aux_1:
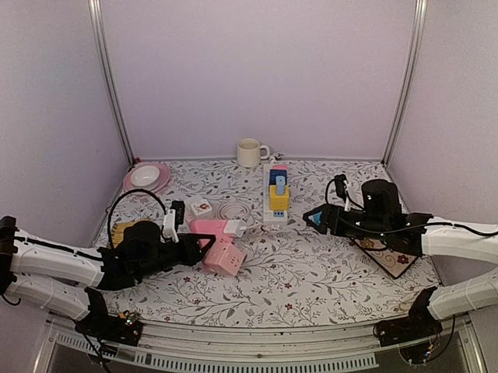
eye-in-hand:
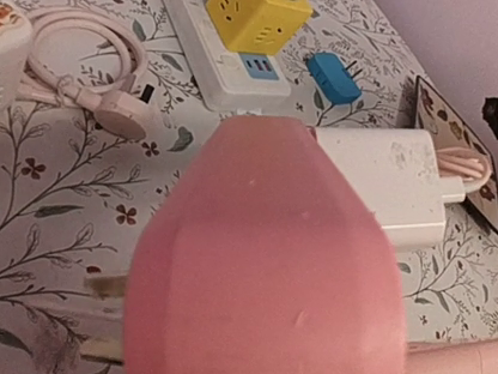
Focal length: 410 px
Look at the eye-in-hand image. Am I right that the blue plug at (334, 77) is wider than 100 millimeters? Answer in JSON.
{"value": false}
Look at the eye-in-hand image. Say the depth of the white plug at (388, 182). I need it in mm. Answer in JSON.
{"value_mm": 124}
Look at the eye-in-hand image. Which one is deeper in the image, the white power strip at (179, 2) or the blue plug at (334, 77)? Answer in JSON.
{"value": "blue plug"}
